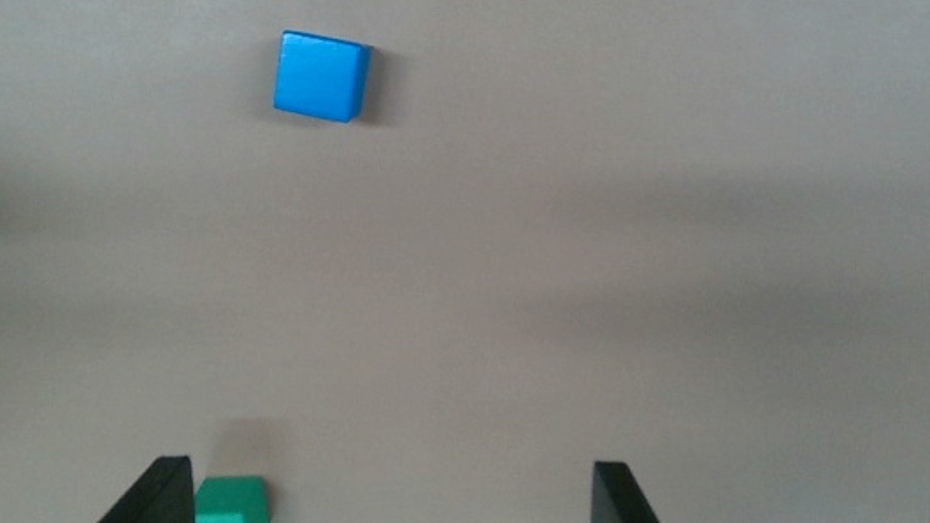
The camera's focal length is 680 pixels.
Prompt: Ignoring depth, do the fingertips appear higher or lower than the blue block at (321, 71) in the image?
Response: Lower.

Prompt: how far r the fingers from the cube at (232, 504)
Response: 16.4 inches.

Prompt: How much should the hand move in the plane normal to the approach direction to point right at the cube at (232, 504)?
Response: Left 5.9 inches / down 7.5 inches.

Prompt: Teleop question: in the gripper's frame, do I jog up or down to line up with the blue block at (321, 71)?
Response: Up.

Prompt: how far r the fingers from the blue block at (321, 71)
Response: 12.2 inches.

